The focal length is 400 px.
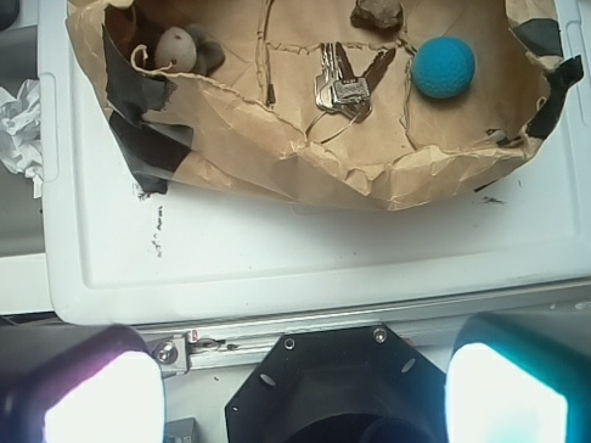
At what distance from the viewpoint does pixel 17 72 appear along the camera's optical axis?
0.296m

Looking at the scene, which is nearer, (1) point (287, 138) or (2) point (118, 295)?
(1) point (287, 138)

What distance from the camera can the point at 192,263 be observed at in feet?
0.914

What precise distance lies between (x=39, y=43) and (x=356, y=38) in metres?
0.239

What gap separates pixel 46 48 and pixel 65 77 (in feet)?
0.097

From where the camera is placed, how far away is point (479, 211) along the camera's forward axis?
28.2 cm

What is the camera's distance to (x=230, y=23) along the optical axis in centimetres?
28.5

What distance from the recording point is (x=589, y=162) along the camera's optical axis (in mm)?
283

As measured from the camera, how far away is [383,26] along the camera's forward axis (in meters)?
0.270

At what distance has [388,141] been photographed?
0.930 feet

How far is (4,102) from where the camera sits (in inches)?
11.60

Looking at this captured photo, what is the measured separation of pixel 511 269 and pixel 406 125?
0.125m

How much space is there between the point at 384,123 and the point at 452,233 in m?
0.091

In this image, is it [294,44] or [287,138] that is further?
[294,44]

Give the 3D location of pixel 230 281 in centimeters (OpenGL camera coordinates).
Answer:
(-4.5, -4.2, -27.8)

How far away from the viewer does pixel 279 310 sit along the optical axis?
10.94 inches

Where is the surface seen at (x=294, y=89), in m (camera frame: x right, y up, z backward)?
(0.000, 0.094, -0.284)

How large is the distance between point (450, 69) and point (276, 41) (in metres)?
0.122

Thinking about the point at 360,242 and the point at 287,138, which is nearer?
the point at 287,138

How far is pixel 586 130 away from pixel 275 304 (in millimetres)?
260

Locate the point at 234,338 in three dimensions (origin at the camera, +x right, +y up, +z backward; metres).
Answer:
(-0.042, -0.081, -0.276)
